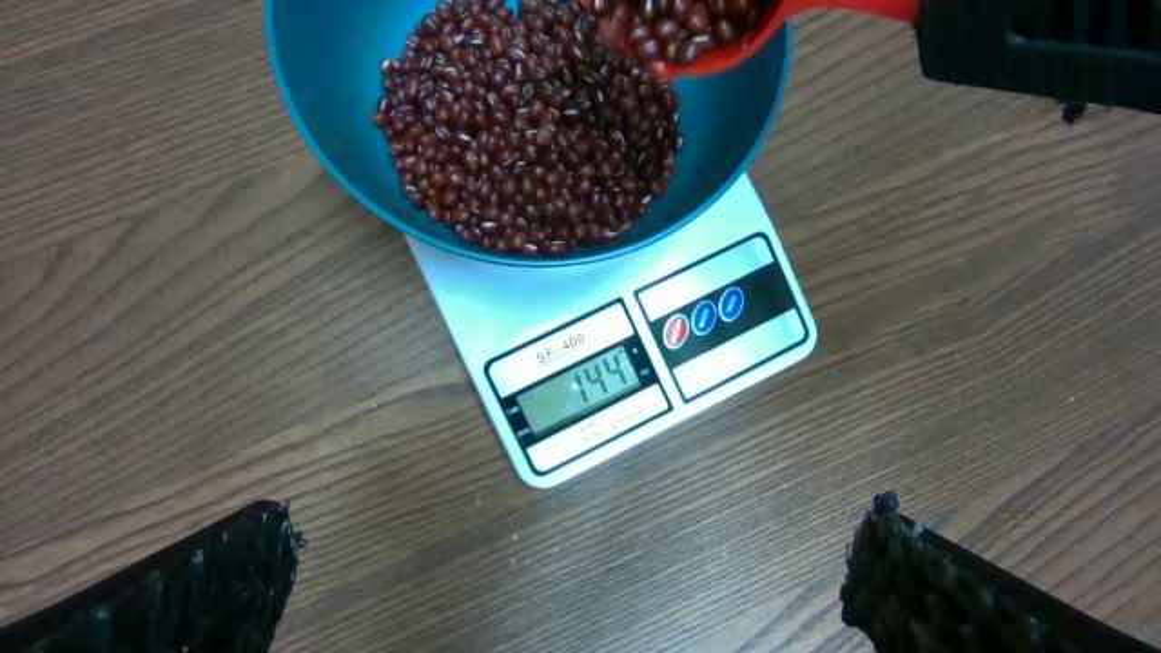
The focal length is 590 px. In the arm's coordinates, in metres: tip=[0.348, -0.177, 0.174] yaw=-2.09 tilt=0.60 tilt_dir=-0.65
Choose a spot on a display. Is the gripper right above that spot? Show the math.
Display: at (586, 387)
Where the gripper would land: (547, 456)
Error right in the picture ≈ 0.017 m
Error up in the picture ≈ 0.031 m
Picture right, in the arm's axes = (cos(yaw), sin(yaw)) = (cos(-2.09), sin(-2.09)) = (-0.496, -0.868)
Picture up, in the arm's axes = (-sin(yaw), cos(yaw)) = (0.868, -0.496)
Move = error right × picture right + error up × picture up = 0.017 × (-0.496, -0.868) + 0.031 × (0.868, -0.496) = (0.018, -0.030) m
Target = tip + move = (0.348, -0.177) + (0.018, -0.030) = (0.366, -0.207) m
Length of the move = √(0.018² + (-0.030)²) = 0.035 m
Lined up (within 0.02 m)? 0.035 ≥ 0.02, so no
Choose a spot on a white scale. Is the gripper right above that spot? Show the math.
White scale: at (606, 345)
Where the gripper would land: (547, 456)
Error right in the picture ≈ 0.026 m
Error up in the picture ≈ 0.048 m
Picture right, in the arm's axes = (cos(yaw), sin(yaw)) = (cos(-2.09), sin(-2.09)) = (-0.496, -0.868)
Picture up, in the arm's axes = (-sin(yaw), cos(yaw)) = (0.868, -0.496)
Move = error right × picture right + error up × picture up = 0.026 × (-0.496, -0.868) + 0.048 × (0.868, -0.496) = (0.029, -0.046) m
Target = tip + move = (0.348, -0.177) + (0.029, -0.046) = (0.377, -0.223) m
Length of the move = √(0.029² + (-0.046)²) = 0.054 m
Lined up (within 0.02 m)? 0.054 ≥ 0.02, so no
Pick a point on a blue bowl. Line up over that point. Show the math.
Blue bowl: at (332, 37)
Where the gripper would land: (547, 456)
Error right in the picture ≈ -0.081 m
Error up in the picture ≈ 0.152 m
Picture right, in the arm's axes = (cos(yaw), sin(yaw)) = (cos(-2.09), sin(-2.09)) = (-0.496, -0.868)
Picture up, in the arm's axes = (-sin(yaw), cos(yaw)) = (0.868, -0.496)
Move = error right × picture right + error up × picture up = -0.081 × (-0.496, -0.868) + 0.152 × (0.868, -0.496) = (0.172, -0.005) m
Target = tip + move = (0.348, -0.177) + (0.172, -0.005) = (0.520, -0.182) m
Length of the move = √(0.172² + (-0.005)²) = 0.172 m
Lined up before moving (within 0.02 m)? 0.172 ≥ 0.02, so no
